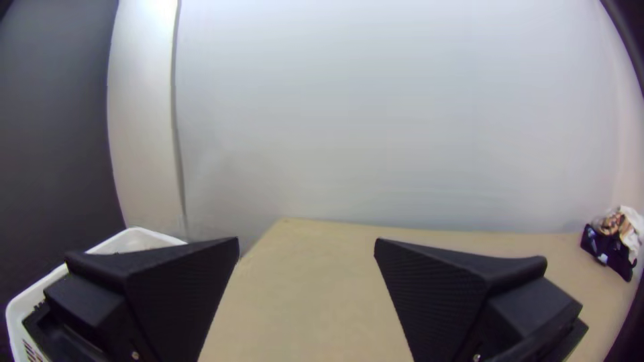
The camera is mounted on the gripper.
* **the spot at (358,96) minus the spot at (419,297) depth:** 438 mm
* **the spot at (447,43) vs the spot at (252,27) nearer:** The spot at (447,43)
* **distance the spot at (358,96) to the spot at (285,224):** 373 mm
